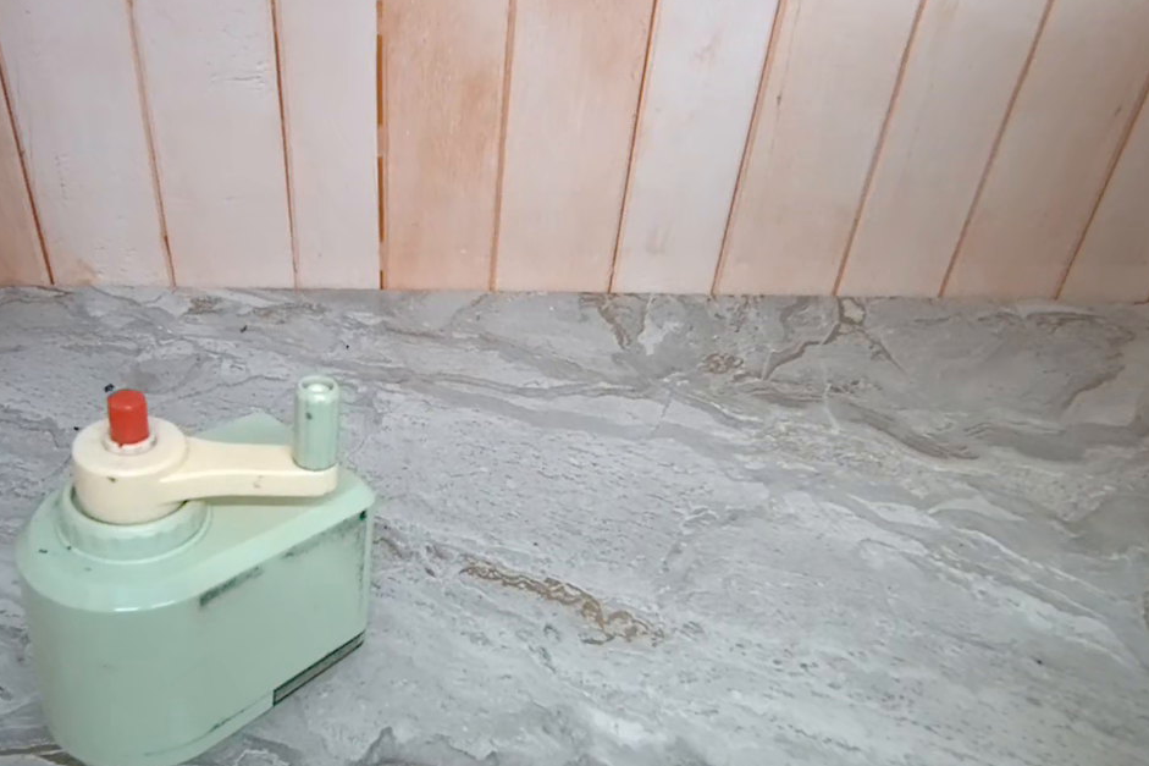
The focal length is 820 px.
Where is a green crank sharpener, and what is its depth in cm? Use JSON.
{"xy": [199, 546], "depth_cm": 19.4}
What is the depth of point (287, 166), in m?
0.412
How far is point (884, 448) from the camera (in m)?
0.359
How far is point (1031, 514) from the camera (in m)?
0.329
